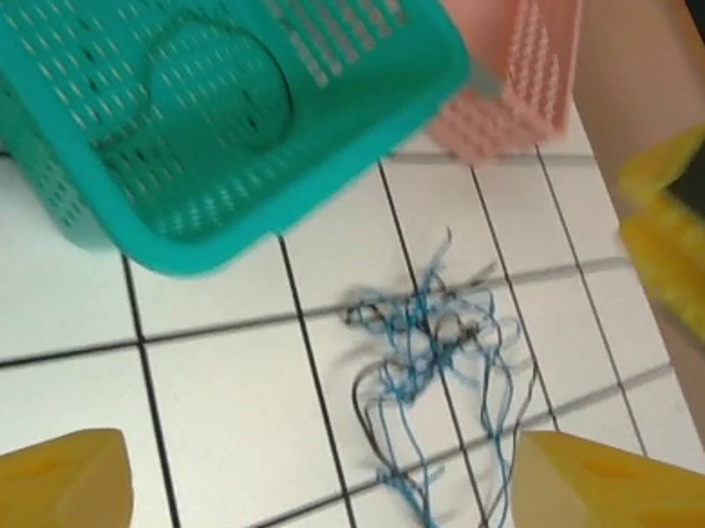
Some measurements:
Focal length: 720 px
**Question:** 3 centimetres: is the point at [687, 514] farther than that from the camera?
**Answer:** yep

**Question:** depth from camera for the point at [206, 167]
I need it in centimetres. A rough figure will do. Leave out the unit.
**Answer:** 40

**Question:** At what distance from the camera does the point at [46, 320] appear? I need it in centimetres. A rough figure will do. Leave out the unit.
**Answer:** 32

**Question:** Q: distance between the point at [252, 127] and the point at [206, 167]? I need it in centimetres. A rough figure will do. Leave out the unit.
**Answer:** 5

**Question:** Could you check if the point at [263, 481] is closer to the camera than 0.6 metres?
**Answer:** yep

